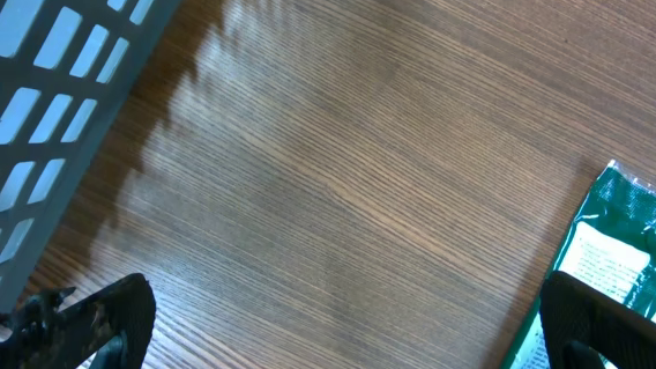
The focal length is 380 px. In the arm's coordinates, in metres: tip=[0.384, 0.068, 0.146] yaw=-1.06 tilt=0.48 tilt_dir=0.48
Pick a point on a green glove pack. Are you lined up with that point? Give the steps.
Green glove pack: at (640, 245)
Where the gripper would land: (345, 216)
Error right in the picture ≈ 0.198 m
Error up in the picture ≈ -0.017 m
Picture right, in the arm's axes = (cos(yaw), sin(yaw)) = (cos(-1.06), sin(-1.06)) = (0.489, -0.872)
Picture up, in the arm's axes = (-sin(yaw), cos(yaw)) = (0.872, 0.489)
Move = error right · picture right + error up · picture up = 0.198 · (0.489, -0.872) + (-0.017) · (0.872, 0.489) = (0.082, -0.181) m
Goal = tip + move = (0.384, 0.068) + (0.082, -0.181) = (0.466, -0.113) m
Distance to move = √(0.082² + (-0.181)²) = 0.199 m
Lined up (within 0.02 m)? 0.199 ≥ 0.02, so no
